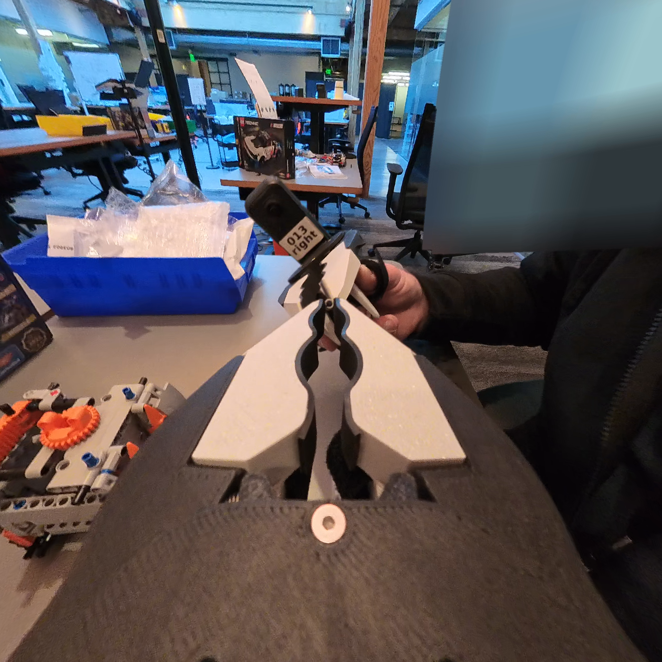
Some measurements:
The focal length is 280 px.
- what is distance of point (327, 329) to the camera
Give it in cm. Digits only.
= 15.4
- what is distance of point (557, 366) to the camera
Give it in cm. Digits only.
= 25.7
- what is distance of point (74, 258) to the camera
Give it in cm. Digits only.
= 35.7
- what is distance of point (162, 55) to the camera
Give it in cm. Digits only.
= 105.7
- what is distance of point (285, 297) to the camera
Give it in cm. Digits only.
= 23.8
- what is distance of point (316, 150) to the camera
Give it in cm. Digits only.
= 242.1
